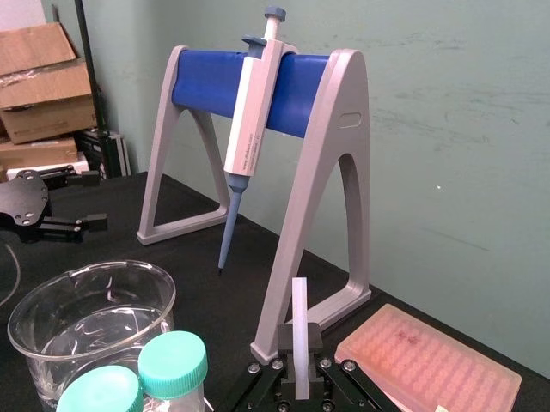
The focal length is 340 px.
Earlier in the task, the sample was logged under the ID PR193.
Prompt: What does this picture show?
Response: A lab bench with a pipette hanging on a grey and blue stand, a clear glass container, teal-capped containers, a pinkish box and parts of robot grippers.

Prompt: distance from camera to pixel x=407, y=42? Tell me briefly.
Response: Looks like 23.0 in.

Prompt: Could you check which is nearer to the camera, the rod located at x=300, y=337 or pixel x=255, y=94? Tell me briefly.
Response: I'd say the rod located at x=300, y=337.

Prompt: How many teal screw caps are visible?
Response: Two

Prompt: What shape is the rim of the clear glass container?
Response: Round

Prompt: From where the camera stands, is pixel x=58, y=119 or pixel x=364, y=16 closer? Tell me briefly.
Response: pixel x=364, y=16

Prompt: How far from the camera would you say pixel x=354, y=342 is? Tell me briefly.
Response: The depth is 10.9 in.

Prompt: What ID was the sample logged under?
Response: PR193

